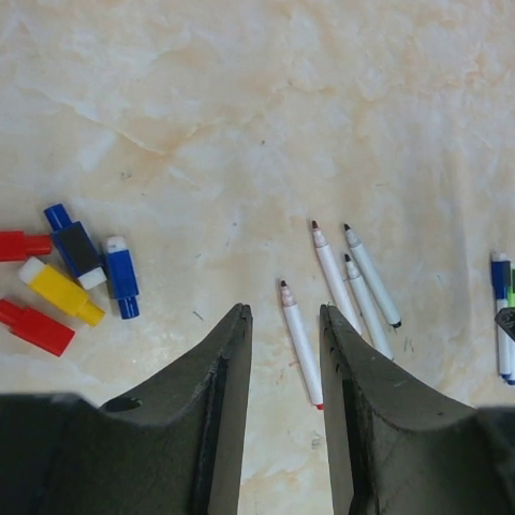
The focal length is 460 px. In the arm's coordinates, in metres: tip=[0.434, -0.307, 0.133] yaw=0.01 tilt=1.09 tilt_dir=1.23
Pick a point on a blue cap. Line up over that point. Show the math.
Blue cap: pixel (57, 215)
Where the gripper would land: (164, 315)
Error right in the image ≈ -0.057 m
Error up in the image ≈ 0.046 m
Image right, in the arm's axes = (cos(yaw), sin(yaw)) = (cos(0.01), sin(0.01)) = (1.000, 0.010)
Image up, in the arm's axes = (-sin(yaw), cos(yaw)) = (-0.010, 1.000)
Move = error right × image right + error up × image up = -0.057 × (1.000, 0.010) + 0.046 × (-0.010, 1.000) = (-0.057, 0.045) m
New position = tip + move = (0.434, -0.307) + (-0.057, 0.045) = (0.377, -0.262) m
Distance to move = √((-0.057)² + 0.045²) = 0.073 m
Already lined up (within 0.02 m)? 0.073 ≥ 0.02, so no
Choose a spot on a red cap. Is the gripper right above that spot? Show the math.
Red cap: pixel (0, 246)
Where the gripper would land: (164, 315)
Error right in the image ≈ -0.078 m
Error up in the image ≈ 0.029 m
Image right, in the arm's axes = (cos(yaw), sin(yaw)) = (cos(0.01), sin(0.01)) = (1.000, 0.010)
Image up, in the arm's axes = (-sin(yaw), cos(yaw)) = (-0.010, 1.000)
Move = error right × image right + error up × image up = -0.078 × (1.000, 0.010) + 0.029 × (-0.010, 1.000) = (-0.078, 0.028) m
New position = tip + move = (0.434, -0.307) + (-0.078, 0.028) = (0.356, -0.279) m
Distance to move = √((-0.078)² + 0.028²) = 0.083 m
Lined up (within 0.02 m)? 0.083 ≥ 0.02, so no
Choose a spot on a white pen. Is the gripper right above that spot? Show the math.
White pen: pixel (291, 306)
Where the gripper would land: (164, 315)
Error right in the image ≈ 0.077 m
Error up in the image ≈ 0.005 m
Image right, in the arm's axes = (cos(yaw), sin(yaw)) = (cos(0.01), sin(0.01)) = (1.000, 0.010)
Image up, in the arm's axes = (-sin(yaw), cos(yaw)) = (-0.010, 1.000)
Move = error right × image right + error up × image up = 0.077 × (1.000, 0.010) + 0.005 × (-0.010, 1.000) = (0.077, 0.006) m
New position = tip + move = (0.434, -0.307) + (0.077, 0.006) = (0.511, -0.301) m
Distance to move = √(0.077² + 0.006²) = 0.077 m
Lined up (within 0.02 m)? 0.077 ≥ 0.02, so no
